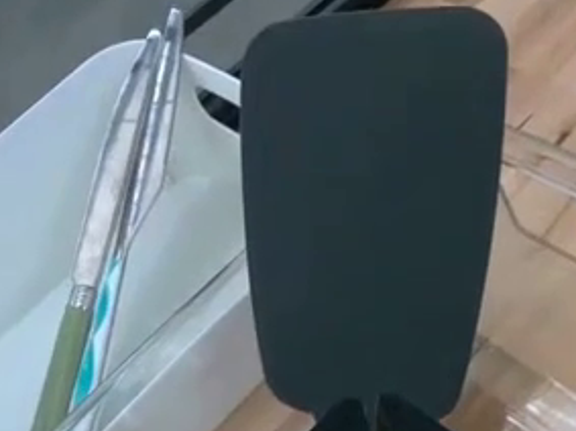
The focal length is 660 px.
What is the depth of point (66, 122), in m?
0.290
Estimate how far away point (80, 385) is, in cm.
26.1
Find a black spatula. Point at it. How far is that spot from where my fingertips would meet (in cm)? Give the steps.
Where the fingertips would meet: pixel (375, 428), depth ≈ 11.0 cm
Black spatula: pixel (371, 84), depth ≈ 18.4 cm
Forward = object depth - fingertip depth = 18.4 - 11.0 = 7.4 cm
Right of the fingertips ≈ 0.6 cm
Down from the fingertips ≈ -8.3 cm
Total distance = √(forward² + right² + down²) = √(7.4² + 0.6² + (-8.3)²) = 11.1 cm
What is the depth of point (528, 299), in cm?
26.9
